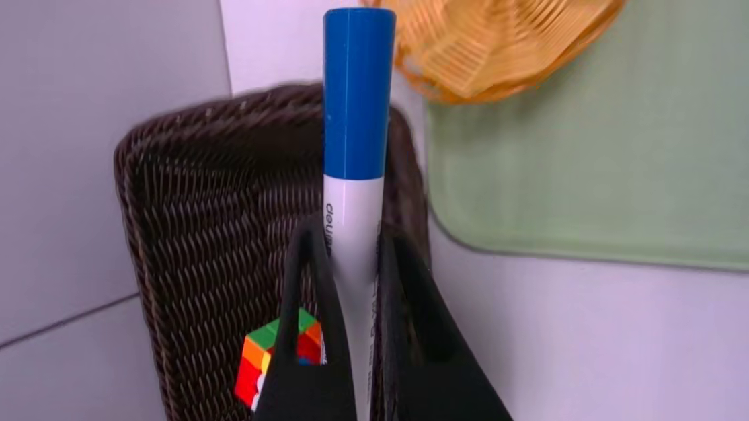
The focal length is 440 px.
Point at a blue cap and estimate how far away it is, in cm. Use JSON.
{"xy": [358, 27], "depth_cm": 9.5}
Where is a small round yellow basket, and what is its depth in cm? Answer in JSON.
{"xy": [480, 48], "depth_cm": 20.3}
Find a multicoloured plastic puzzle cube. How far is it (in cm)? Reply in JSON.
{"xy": [259, 341], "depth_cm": 28.8}
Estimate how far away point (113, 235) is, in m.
0.274
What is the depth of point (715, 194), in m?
0.184
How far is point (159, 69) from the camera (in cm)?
28.8
